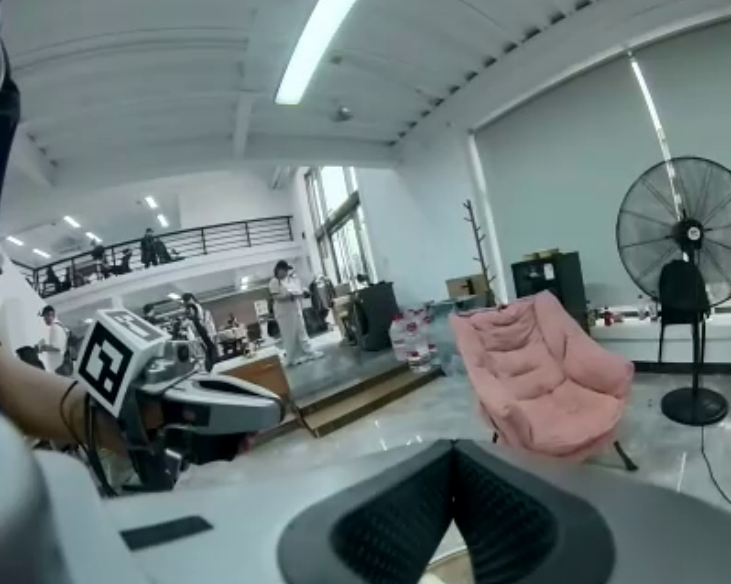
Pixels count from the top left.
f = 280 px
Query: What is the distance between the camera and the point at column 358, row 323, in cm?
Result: approximately 400.0 centimetres
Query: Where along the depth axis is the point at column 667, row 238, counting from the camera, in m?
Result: approximately 0.862 metres
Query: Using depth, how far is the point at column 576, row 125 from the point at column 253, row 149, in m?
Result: approximately 3.178 metres
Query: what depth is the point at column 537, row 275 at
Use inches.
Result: approximately 65.8 inches
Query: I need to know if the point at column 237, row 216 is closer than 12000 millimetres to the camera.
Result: yes
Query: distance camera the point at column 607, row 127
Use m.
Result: approximately 1.483 metres
